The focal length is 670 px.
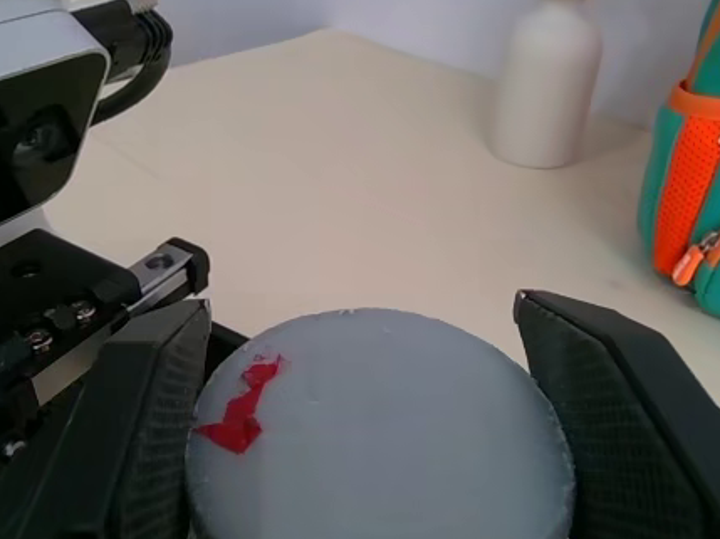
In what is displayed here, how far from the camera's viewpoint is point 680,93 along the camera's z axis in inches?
15.26

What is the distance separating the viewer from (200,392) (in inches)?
3.70

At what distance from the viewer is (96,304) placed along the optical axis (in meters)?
0.13

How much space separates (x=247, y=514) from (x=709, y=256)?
1.205 feet

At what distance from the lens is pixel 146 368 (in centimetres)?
7.4

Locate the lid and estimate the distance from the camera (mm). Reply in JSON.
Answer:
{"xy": [378, 470], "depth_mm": 80}

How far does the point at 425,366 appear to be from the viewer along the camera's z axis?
0.09 meters

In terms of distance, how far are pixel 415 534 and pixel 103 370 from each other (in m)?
0.04

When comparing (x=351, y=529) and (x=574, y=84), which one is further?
(x=574, y=84)

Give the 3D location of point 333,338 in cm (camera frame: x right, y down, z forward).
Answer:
(-0.4, 1.0, 9.8)

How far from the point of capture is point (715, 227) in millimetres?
386

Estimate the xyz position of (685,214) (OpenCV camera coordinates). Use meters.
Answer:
(0.183, -0.031, 0.391)

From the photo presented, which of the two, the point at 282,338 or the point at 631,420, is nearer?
the point at 631,420

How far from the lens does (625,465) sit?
7.3 centimetres

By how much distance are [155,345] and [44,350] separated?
0.167 ft

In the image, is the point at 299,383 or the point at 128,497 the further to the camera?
the point at 299,383

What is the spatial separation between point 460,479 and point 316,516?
1.7cm

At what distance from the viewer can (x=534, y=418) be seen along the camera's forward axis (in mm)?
87
